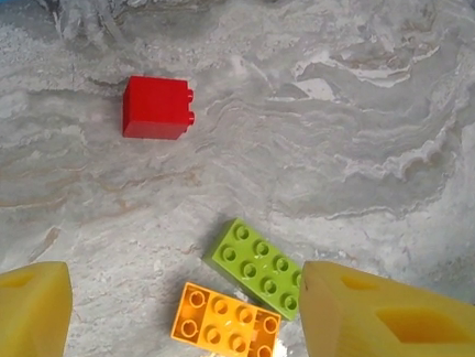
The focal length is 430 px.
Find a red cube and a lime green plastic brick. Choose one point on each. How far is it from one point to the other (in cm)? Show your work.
Red cube: at (157, 111), depth ≈ 27.1 cm
Lime green plastic brick: at (243, 257), depth ≈ 26.7 cm
Offset across the image ≈ 10.5 cm
Depth offset = 27.1 − 26.7 = 0.4 cm
Straight-line distance = √(offset across the image² + depth offset²) = √(10.5² + 0.4²) = 10.5 cm
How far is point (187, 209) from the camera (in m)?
0.287
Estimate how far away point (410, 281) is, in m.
0.315
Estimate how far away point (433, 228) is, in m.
0.337
